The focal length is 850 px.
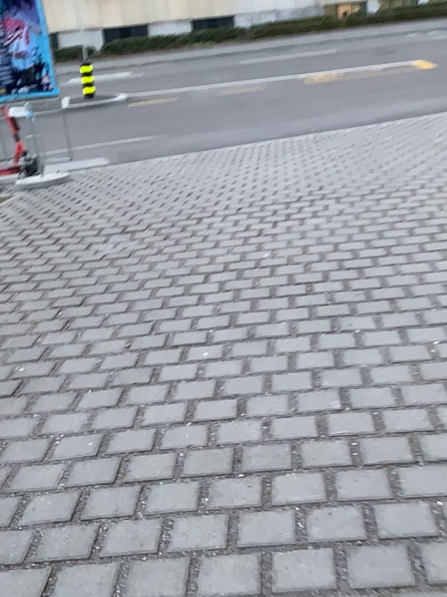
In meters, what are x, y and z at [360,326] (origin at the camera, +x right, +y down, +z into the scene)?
(0.64, 0.13, 4.05)

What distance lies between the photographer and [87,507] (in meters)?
2.80

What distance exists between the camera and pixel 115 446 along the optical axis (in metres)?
3.17

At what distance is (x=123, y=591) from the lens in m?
2.38

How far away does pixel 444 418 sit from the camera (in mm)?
3076

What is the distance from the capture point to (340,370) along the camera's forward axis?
11.8ft

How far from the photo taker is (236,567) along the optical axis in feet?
7.93

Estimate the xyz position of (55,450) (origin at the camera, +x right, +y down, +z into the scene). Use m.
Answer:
(-0.61, 0.55, 3.20)

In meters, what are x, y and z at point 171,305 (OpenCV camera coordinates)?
(-0.28, 0.04, 4.63)

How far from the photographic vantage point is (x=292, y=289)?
184 inches

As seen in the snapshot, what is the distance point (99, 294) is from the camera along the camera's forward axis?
4961 millimetres

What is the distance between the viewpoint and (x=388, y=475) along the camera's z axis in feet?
9.08
